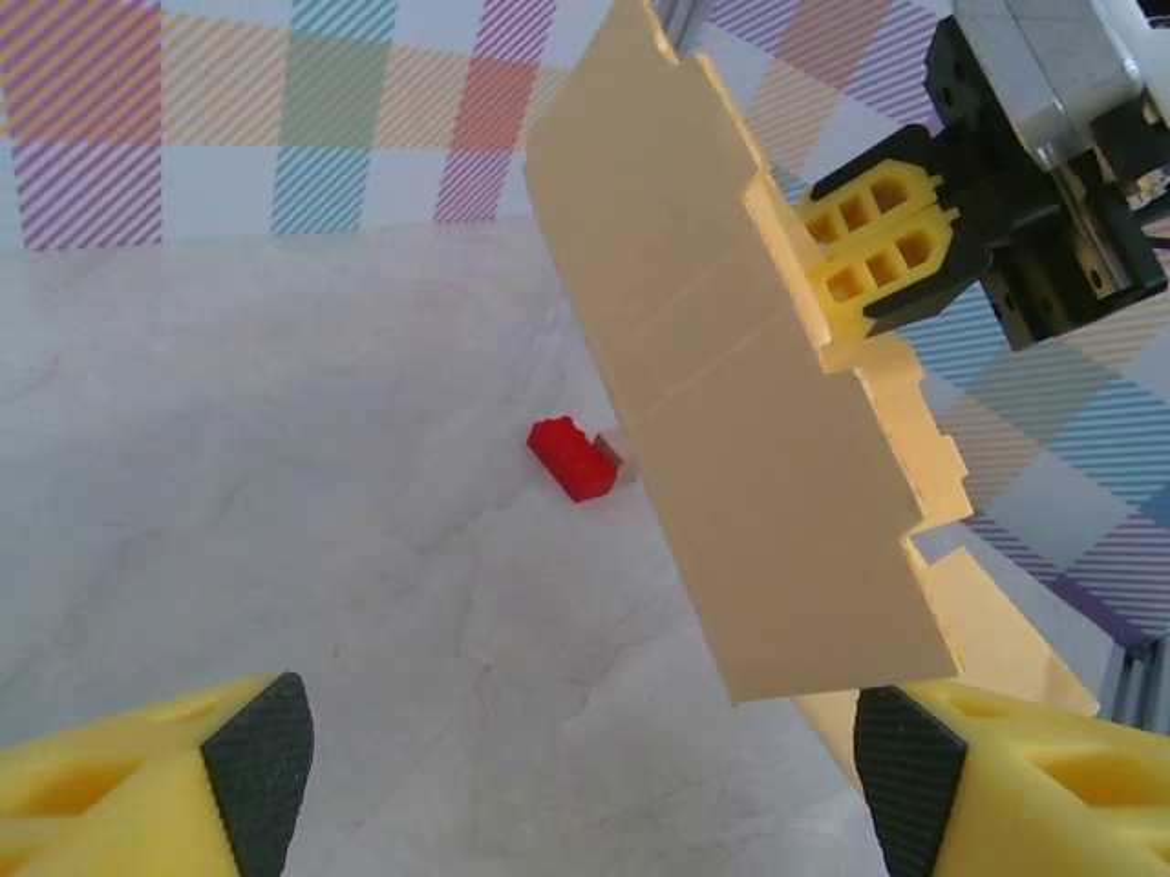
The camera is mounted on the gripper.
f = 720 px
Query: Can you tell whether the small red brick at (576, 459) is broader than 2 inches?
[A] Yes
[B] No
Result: [B] No
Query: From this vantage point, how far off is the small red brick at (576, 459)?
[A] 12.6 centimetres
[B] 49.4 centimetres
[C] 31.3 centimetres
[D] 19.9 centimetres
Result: [B] 49.4 centimetres
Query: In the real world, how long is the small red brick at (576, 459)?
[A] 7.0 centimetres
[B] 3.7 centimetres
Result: [A] 7.0 centimetres
